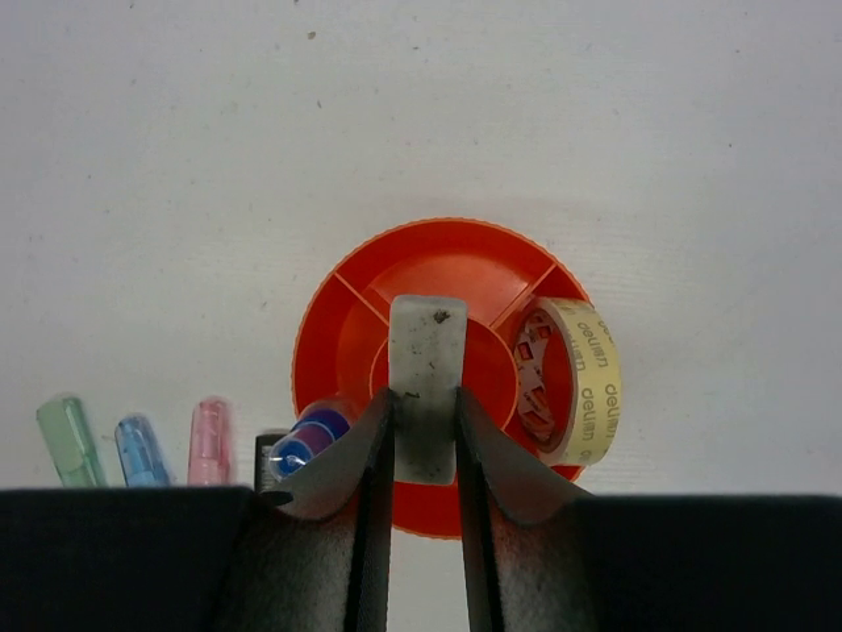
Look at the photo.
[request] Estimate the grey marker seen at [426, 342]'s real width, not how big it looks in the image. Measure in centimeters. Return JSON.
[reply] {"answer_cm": 1.8}
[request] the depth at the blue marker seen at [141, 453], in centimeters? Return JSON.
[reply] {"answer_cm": 34.0}
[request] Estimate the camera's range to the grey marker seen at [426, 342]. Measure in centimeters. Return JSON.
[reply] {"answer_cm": 14.1}
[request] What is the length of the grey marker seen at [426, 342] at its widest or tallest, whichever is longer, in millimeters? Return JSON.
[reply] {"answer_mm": 55}
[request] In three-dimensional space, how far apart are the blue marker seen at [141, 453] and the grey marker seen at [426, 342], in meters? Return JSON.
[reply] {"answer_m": 0.288}
